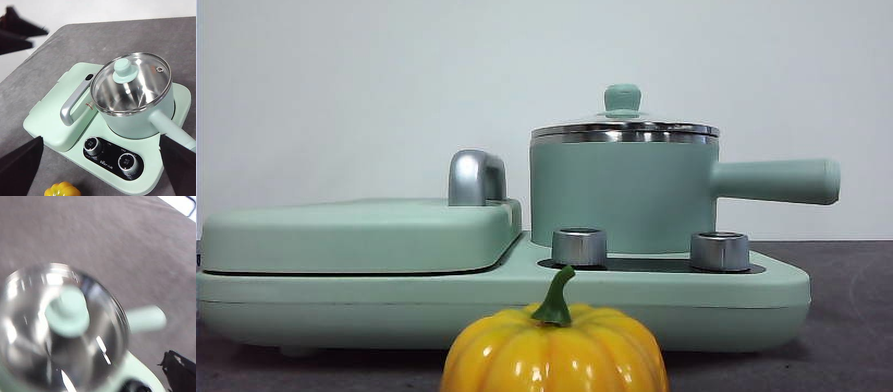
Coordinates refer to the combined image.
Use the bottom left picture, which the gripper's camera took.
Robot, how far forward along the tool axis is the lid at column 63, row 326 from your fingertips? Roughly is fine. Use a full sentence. To be level with the lid at column 63, row 326, the gripper must still advance 14 cm.
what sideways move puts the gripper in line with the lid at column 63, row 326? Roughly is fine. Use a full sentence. In the left-right direction, the lid at column 63, row 326 is displaced from the claw by 1 cm to the left.
